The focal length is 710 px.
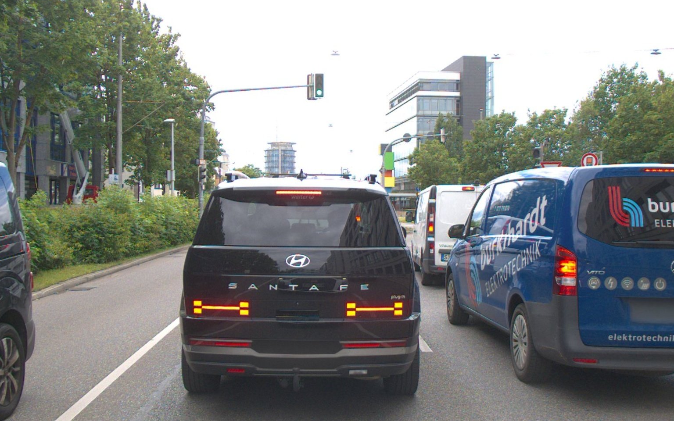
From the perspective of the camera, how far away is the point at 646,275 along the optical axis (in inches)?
215

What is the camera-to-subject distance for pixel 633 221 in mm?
5508

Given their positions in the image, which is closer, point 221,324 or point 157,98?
point 221,324

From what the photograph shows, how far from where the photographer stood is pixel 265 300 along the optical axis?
4.89 meters

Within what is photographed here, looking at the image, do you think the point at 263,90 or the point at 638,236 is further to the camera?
the point at 263,90

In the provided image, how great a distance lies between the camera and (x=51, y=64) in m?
27.3

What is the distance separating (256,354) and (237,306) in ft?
1.11

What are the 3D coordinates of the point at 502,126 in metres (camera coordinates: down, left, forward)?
(-7.34, -15.29, 65.56)

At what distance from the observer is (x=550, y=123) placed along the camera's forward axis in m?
60.6

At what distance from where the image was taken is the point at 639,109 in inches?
1782

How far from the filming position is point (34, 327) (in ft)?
18.4

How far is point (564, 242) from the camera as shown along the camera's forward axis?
5.66 metres

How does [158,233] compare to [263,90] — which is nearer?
[158,233]

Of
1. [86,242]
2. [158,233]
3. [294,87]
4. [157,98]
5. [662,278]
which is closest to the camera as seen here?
[662,278]

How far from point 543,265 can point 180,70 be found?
150 feet

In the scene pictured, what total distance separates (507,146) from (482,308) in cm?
5897

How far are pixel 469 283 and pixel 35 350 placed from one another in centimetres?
502

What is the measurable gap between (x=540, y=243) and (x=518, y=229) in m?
0.83

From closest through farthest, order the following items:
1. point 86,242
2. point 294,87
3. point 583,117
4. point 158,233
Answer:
point 86,242 < point 158,233 < point 294,87 < point 583,117

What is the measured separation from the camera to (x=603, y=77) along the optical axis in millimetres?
65268

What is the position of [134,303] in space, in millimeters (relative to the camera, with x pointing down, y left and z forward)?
(1442, 3294, 11497)

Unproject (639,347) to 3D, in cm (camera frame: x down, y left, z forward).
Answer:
(100, -232, 549)

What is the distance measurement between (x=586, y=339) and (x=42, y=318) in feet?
14.2
